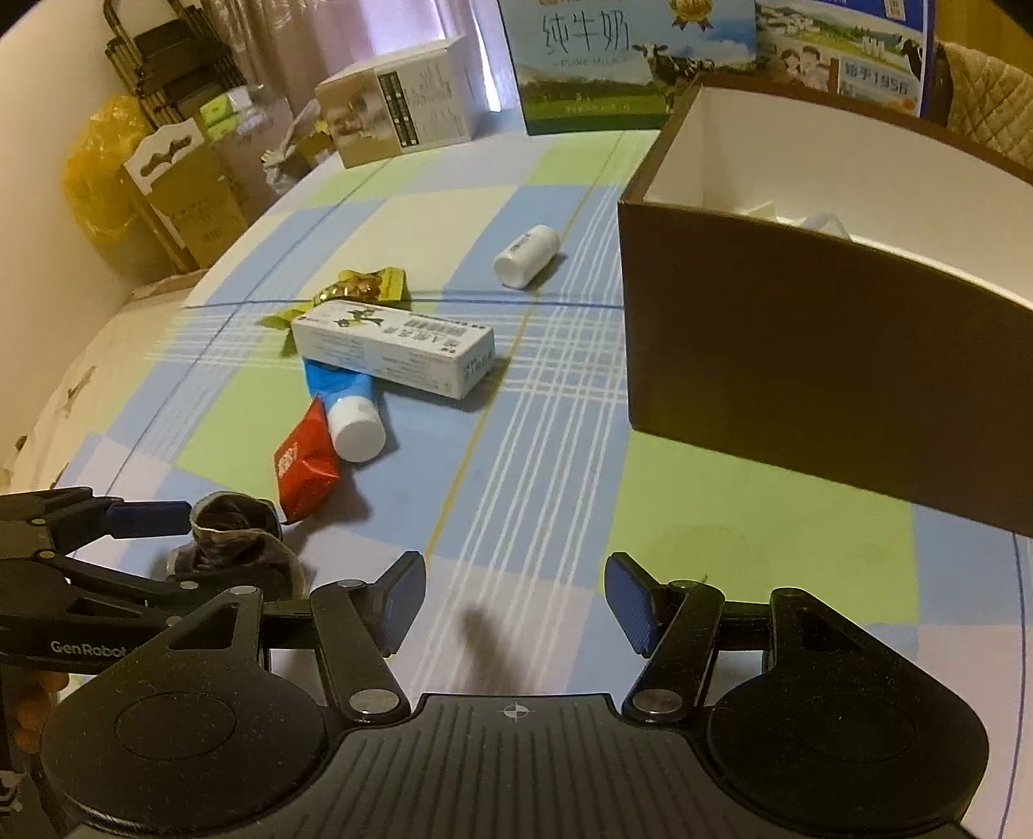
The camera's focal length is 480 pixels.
To crop away whatever lies beyond the red snack packet near (306,461), on the side opposite the small white bottle near (529,254), which edge of the image would you trim, right or left? left
If this photo were printed on thin paper and viewed from the printed side, on which side would the red snack packet near (306,461) be: left or right? left
